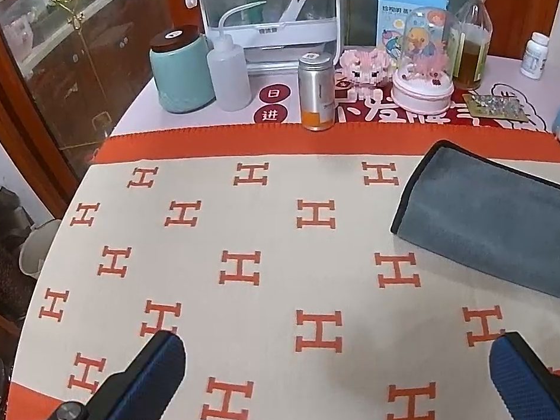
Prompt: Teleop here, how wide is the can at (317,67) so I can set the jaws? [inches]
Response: Around 2.0 inches across.

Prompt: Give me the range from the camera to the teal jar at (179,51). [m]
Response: Estimated at 0.494 meters.

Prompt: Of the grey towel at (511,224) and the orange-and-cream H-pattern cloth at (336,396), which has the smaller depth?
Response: The closer one is the orange-and-cream H-pattern cloth.

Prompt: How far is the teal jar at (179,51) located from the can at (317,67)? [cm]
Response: Roughly 23.5 centimeters.

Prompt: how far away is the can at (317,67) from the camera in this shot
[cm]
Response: It's about 46.1 centimeters away.

